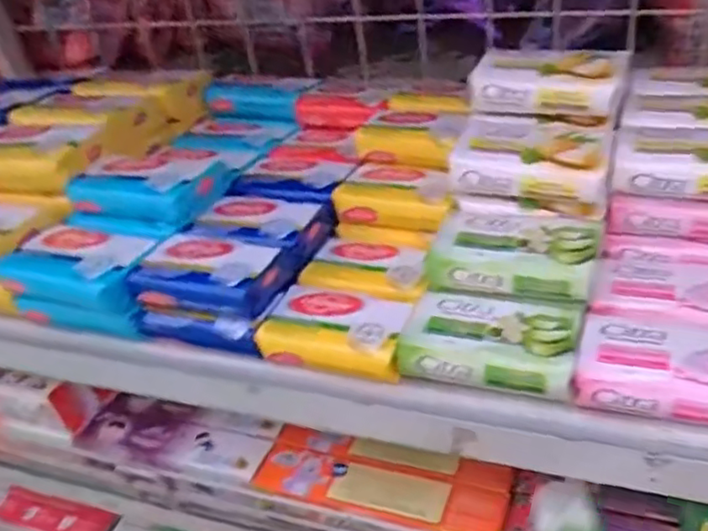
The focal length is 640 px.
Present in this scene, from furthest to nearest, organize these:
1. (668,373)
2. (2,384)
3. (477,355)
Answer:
1. (2,384)
2. (477,355)
3. (668,373)

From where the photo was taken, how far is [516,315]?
0.989 ft

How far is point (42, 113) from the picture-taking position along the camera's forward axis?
0.487 meters

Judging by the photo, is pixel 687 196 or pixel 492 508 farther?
pixel 492 508

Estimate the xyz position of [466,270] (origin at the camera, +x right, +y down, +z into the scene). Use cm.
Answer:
(5.6, 0.3, 31.4)

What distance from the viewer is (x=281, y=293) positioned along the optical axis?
0.353m

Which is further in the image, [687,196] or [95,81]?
[95,81]

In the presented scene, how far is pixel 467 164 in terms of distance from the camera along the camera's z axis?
1.106ft

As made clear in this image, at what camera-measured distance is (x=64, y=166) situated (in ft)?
1.380

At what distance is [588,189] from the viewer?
30.9 centimetres

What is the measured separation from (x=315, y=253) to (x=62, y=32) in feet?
1.286

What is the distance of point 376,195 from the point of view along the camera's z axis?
15.42 inches

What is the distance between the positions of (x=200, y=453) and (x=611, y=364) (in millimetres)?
293

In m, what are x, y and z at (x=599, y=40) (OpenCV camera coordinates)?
(0.191, -0.174, 0.489)

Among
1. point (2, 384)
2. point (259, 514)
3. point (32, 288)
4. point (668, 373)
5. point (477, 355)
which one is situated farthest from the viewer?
point (2, 384)

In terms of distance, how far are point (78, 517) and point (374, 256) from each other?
1.353 ft

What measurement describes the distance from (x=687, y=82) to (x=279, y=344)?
0.940 feet

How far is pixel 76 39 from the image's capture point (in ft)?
2.053

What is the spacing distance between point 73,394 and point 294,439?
0.530ft

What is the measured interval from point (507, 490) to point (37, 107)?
418mm

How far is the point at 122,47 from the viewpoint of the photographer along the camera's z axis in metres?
0.631

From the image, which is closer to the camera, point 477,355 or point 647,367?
point 647,367

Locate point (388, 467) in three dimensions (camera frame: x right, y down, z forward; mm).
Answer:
(23, 129, 403)
